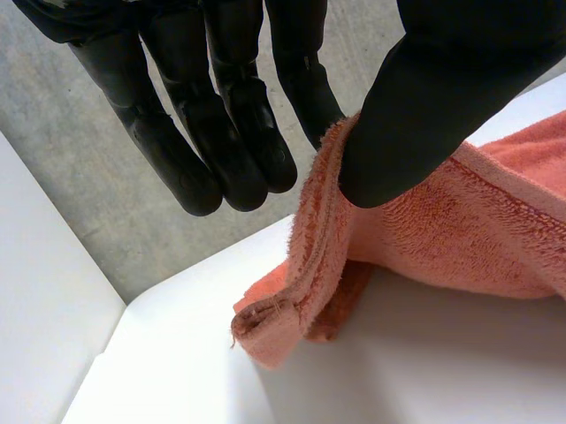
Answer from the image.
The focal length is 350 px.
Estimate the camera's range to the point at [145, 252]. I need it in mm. 627 mm, roughly.
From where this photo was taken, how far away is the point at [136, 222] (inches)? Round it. 24 in from the camera.
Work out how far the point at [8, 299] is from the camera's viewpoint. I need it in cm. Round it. 42 cm, roughly.
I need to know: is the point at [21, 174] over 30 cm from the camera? yes
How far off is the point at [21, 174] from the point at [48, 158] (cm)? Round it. Roughly 4 cm.
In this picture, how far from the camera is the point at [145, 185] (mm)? Depth: 588 mm.
